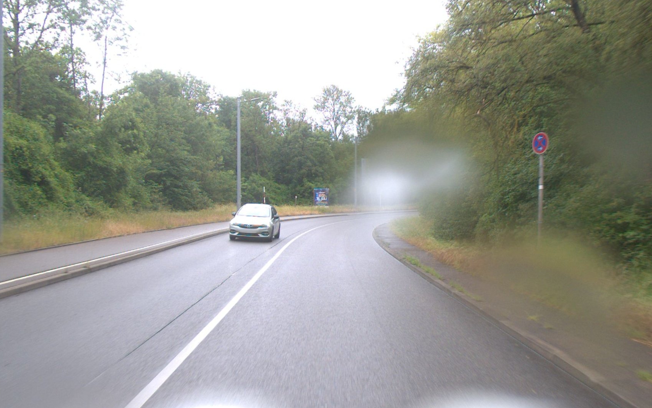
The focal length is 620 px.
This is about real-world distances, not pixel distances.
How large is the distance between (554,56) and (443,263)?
252 inches

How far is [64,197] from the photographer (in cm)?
2473

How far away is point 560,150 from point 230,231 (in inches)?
674

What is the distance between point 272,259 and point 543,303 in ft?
31.3

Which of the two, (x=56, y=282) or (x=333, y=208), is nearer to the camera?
(x=56, y=282)

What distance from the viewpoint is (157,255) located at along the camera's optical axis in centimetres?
1755

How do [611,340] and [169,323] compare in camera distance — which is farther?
[169,323]

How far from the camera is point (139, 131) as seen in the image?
3477 centimetres

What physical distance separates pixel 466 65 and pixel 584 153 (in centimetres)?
566

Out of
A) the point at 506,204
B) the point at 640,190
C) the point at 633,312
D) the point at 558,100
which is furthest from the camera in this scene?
the point at 506,204

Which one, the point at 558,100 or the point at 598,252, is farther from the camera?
the point at 558,100

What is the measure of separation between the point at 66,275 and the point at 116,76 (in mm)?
28558

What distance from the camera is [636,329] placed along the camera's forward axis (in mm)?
7261

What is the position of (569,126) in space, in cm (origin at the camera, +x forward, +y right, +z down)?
(1832, 729, -220)

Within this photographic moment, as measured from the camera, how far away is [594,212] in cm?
1311

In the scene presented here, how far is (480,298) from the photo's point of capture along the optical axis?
408 inches

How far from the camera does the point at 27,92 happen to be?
101 feet

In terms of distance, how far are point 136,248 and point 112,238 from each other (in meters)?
4.74

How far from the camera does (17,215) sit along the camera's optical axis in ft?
73.4

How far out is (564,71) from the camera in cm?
1259

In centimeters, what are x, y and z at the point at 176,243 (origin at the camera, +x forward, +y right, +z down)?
(2083, -501, 126)

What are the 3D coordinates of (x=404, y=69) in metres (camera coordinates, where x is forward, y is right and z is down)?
(18.51, 2.35, -3.84)

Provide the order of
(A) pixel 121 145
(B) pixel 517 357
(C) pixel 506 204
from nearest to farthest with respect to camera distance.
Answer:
(B) pixel 517 357
(C) pixel 506 204
(A) pixel 121 145
